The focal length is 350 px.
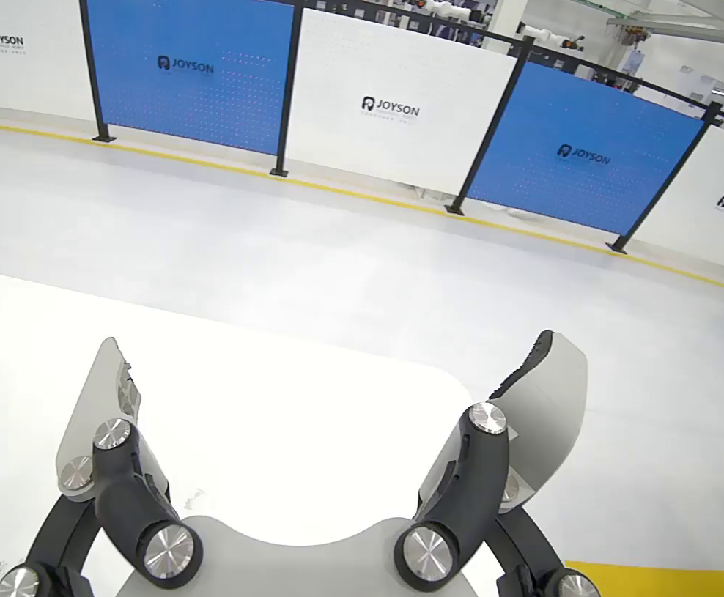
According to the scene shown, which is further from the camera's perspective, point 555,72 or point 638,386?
point 555,72

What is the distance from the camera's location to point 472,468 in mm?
74

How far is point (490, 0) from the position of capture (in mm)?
3901

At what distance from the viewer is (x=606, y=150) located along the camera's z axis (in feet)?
8.77

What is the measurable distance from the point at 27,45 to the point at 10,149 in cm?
86.7

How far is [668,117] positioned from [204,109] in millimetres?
3318

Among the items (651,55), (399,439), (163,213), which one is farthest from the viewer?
(651,55)

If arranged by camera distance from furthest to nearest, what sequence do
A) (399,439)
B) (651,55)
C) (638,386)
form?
(651,55), (638,386), (399,439)

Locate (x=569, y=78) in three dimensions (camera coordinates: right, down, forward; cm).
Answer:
(133.3, -141.7, 241.6)

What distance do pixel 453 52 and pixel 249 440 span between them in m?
2.70

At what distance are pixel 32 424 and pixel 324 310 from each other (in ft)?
4.49

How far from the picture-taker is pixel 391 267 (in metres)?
2.04

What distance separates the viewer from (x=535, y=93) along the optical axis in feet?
8.09

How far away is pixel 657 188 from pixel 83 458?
3654mm

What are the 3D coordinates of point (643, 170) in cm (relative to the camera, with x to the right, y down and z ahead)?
(203.9, -92.7, 273.9)

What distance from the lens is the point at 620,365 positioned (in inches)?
71.85

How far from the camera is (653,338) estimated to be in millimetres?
2099

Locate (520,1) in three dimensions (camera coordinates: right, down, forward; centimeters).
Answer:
(99.1, -186.2, 229.8)

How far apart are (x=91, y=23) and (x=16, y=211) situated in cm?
157.4

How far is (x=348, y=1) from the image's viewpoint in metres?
2.22

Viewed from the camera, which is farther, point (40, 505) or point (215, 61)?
point (215, 61)

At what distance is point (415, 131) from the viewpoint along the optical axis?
2628 mm

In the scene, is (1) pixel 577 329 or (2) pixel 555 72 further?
(2) pixel 555 72
